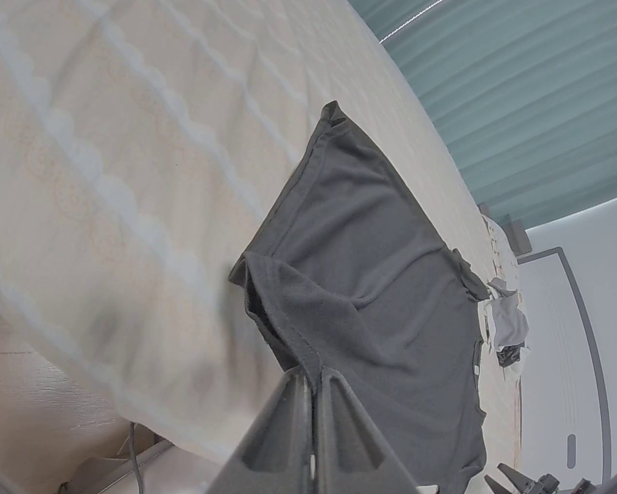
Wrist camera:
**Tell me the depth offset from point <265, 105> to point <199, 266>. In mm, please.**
About -83 millimetres.

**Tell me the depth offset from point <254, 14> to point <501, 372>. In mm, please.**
About 485 millimetres.

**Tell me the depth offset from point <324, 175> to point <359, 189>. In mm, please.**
About 39 millimetres.

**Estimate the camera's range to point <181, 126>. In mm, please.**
About 153 millimetres.

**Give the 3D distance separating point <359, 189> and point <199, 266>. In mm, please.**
About 206 millimetres.

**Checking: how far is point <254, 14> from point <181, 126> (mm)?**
About 261 millimetres.

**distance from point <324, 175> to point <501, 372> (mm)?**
About 1027 millimetres.

